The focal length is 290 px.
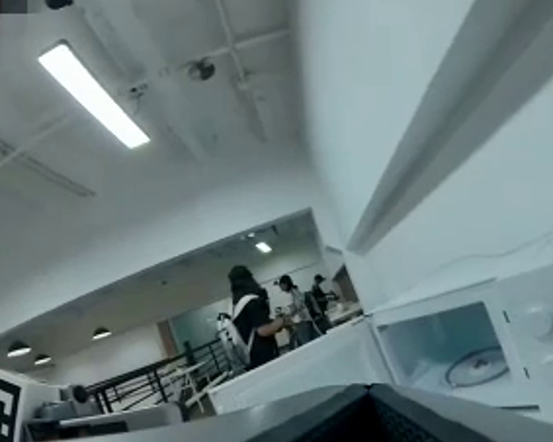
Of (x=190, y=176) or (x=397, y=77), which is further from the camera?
(x=190, y=176)

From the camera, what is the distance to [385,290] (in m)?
2.671

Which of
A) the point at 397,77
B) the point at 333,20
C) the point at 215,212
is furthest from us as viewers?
the point at 215,212

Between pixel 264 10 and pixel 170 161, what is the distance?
2450 mm

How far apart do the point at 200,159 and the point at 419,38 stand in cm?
359.6

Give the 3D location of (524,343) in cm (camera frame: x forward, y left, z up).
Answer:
(29.8, -34.2, -17.8)

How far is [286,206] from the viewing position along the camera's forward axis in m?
3.673

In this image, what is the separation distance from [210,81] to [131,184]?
194.5 centimetres

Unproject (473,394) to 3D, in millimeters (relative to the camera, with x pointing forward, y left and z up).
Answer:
(417, -354, -336)

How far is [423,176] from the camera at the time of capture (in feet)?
3.876

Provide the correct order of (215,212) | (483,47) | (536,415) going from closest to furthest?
1. (536,415)
2. (483,47)
3. (215,212)

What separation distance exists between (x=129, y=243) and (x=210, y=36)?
2662mm

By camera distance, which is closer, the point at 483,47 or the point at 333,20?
the point at 483,47

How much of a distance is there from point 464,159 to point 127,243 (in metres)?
3.980

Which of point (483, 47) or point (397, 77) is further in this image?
point (397, 77)

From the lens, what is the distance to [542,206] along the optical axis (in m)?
0.533

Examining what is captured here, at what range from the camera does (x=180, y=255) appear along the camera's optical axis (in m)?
3.736

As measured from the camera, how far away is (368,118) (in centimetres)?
115.9

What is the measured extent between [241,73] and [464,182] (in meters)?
2.285

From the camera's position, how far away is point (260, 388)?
1.651 feet

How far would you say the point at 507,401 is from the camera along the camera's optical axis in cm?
34.8

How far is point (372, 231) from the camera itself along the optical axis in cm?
242.0

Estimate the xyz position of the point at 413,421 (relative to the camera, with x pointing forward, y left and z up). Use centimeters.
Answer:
(6.4, -3.4, -5.6)
